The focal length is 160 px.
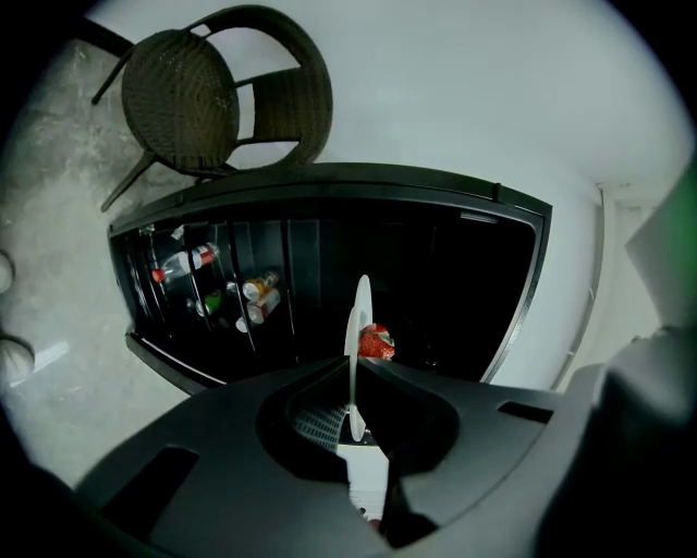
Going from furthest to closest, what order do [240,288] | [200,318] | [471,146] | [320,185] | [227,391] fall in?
[471,146]
[200,318]
[240,288]
[320,185]
[227,391]

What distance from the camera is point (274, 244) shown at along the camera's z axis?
0.439m

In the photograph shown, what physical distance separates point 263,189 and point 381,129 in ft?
2.311

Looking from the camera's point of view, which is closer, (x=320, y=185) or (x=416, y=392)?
(x=416, y=392)

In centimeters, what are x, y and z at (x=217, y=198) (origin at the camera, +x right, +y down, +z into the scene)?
(-15.2, -9.1, 14.8)

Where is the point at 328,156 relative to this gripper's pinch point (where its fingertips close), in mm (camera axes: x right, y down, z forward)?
(-96, -561, 479)

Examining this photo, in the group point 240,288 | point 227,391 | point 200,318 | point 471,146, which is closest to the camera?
point 227,391

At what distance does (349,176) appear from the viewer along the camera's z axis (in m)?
0.133

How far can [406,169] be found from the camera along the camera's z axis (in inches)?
4.98

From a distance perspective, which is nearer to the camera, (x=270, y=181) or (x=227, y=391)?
(x=227, y=391)

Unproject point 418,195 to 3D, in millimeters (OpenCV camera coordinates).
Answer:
(63, -75, 133)

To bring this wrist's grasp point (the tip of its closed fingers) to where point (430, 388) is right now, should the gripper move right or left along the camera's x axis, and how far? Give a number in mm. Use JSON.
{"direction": "right", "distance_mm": 26}

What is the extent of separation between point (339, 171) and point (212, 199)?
0.151 metres

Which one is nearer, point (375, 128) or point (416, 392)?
point (416, 392)

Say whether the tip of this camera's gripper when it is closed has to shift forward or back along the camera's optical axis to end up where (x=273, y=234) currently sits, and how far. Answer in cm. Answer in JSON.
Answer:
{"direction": "forward", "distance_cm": 32.2}

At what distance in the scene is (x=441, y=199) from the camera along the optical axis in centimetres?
13.2

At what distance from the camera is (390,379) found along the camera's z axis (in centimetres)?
7.1

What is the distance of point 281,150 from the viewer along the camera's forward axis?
42.4 centimetres

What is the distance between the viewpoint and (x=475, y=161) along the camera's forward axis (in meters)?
0.538

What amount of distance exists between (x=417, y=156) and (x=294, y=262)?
651 mm

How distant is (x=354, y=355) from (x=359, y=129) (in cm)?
80.9

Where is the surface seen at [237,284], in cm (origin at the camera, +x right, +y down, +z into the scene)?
(-17.5, 1.1, 22.8)

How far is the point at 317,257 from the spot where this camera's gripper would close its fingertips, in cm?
36.7

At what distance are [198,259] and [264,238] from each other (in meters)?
0.204

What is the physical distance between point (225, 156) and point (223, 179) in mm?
408

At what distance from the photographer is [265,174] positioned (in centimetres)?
13.8

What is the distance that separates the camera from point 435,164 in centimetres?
56.7
